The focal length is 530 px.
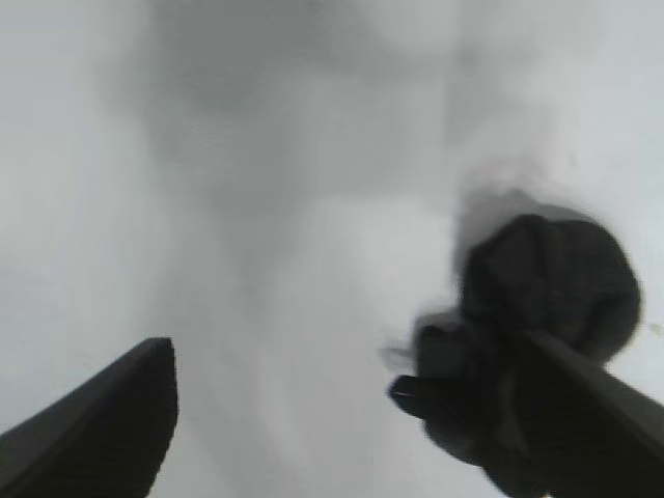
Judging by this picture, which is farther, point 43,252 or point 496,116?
point 43,252

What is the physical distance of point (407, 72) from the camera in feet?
0.673

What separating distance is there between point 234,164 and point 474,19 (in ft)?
0.352

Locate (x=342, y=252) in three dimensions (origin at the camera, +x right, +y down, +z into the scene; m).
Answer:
(0.003, 0.007, 0.231)

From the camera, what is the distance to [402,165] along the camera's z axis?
0.214 m

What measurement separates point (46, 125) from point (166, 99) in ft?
0.210

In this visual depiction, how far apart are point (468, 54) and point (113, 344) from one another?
0.217 metres

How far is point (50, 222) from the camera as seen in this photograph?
10.17 inches

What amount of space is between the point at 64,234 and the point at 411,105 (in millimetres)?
175

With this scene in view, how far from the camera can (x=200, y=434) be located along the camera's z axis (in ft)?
0.909

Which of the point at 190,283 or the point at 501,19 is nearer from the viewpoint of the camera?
the point at 501,19

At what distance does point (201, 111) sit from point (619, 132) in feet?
0.521

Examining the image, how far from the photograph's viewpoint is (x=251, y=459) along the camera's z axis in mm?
274

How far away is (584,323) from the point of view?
20.0 cm

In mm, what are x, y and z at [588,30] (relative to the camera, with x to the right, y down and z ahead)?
(89, -72, 188)

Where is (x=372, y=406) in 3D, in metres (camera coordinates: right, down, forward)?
(0.018, 0.079, 0.249)

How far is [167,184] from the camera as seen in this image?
0.758 feet

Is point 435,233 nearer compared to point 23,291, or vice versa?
point 435,233

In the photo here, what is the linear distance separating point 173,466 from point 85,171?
16.3cm

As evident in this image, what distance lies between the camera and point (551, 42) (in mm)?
192

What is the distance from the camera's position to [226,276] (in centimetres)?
24.0
